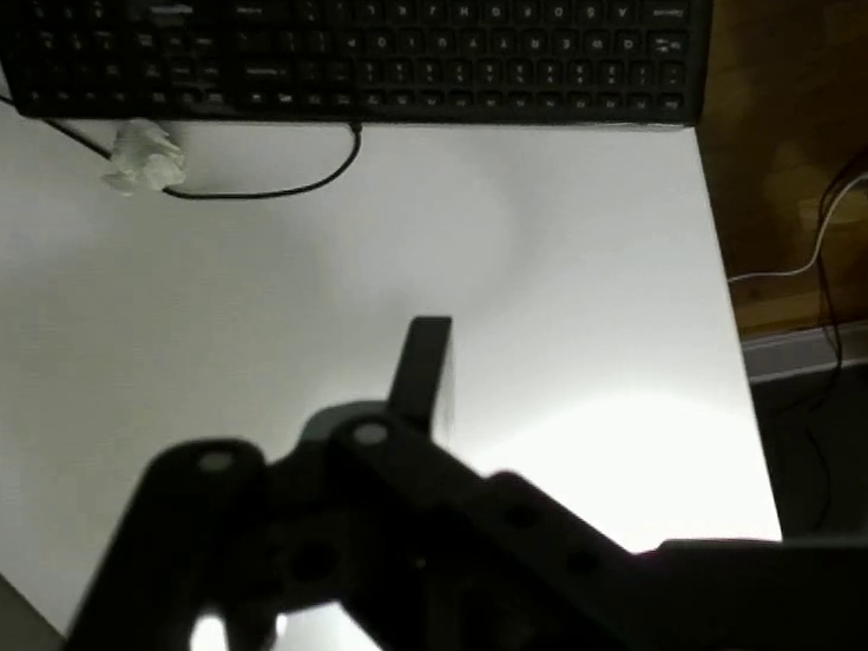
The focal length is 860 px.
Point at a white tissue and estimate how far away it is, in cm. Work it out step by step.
Location: (146, 159)
Edges: (141, 119), (145, 188)
Span in pixels = √((145 - 141)² + (188 - 119)²) = 69 px
Actual span ≈ 4.6 cm
Depth = focal length × actual span / span in pixels = 860 × 4.6 / 69 = 57.3 cm
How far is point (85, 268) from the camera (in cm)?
68.0
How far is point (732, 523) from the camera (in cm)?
79.7
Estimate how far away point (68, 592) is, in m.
0.940
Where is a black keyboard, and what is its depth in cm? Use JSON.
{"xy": [188, 8], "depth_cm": 53.2}
